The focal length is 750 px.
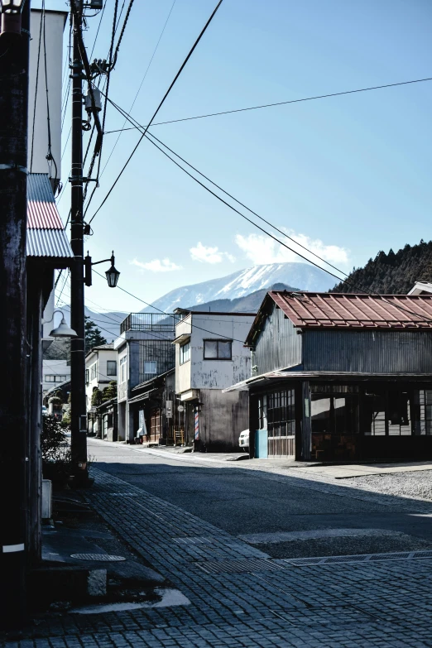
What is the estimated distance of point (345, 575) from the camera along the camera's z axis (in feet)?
24.7

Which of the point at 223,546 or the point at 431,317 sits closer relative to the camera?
the point at 223,546

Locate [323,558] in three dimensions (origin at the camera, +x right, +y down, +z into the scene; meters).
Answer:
(1.23, 2.68, 8.56)

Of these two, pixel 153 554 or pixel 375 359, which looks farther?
pixel 375 359

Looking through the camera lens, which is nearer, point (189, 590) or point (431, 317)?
point (189, 590)

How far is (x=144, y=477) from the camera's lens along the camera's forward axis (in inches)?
801

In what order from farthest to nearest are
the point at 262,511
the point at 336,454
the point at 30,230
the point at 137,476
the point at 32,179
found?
the point at 336,454 → the point at 137,476 → the point at 262,511 → the point at 32,179 → the point at 30,230

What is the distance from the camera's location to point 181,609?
630 cm

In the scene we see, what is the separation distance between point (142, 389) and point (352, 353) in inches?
1227

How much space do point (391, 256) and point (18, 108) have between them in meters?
60.5

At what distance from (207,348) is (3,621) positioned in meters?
36.3

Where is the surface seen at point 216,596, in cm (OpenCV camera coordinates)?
(0, 247, 677)

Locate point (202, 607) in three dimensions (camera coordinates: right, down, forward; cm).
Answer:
(-12, 241, 635)

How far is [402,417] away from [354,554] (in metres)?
19.6

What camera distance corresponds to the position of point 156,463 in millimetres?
27344

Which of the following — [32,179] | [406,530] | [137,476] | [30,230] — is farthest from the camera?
[137,476]

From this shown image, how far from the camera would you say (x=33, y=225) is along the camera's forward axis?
7.15 metres

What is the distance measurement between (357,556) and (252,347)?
2593 cm

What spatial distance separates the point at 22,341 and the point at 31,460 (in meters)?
1.68

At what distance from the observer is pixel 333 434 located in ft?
89.4

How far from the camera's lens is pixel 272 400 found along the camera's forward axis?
3072 centimetres

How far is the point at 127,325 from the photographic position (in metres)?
61.4

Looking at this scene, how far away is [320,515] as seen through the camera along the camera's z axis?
1250 centimetres
